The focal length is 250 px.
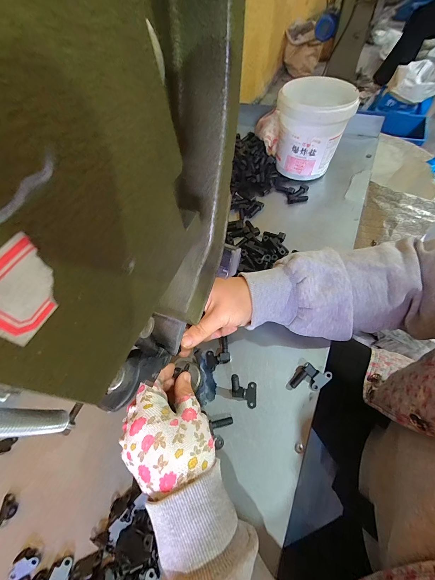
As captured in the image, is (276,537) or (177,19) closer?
(177,19)

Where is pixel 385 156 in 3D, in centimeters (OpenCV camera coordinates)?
(53.3, -42.3, 78.8)

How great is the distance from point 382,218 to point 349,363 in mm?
376

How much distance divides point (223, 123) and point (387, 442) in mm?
397

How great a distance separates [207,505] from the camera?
185 millimetres

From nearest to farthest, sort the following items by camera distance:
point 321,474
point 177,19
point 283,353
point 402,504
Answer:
point 177,19 → point 402,504 → point 283,353 → point 321,474

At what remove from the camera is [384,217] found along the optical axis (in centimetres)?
60.0

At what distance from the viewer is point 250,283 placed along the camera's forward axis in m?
0.282

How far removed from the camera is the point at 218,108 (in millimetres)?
119

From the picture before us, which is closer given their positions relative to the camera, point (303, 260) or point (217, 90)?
point (217, 90)

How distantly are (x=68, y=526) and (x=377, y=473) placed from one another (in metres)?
0.360

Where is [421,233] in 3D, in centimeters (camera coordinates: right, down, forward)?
(47.9, -13.2, 58.5)

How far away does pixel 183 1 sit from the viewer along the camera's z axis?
103 mm

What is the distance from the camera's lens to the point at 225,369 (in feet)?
1.053

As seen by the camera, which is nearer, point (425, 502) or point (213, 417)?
point (425, 502)

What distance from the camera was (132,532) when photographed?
24.6cm

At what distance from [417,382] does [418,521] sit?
117mm

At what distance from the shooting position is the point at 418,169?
0.726 m

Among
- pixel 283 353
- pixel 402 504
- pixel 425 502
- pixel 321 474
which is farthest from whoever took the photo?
pixel 321 474

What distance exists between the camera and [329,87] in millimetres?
421

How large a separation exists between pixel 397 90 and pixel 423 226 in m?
1.553

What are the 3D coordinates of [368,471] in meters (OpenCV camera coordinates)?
(0.203, 0.244, 0.334)

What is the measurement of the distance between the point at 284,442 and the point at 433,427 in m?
0.143
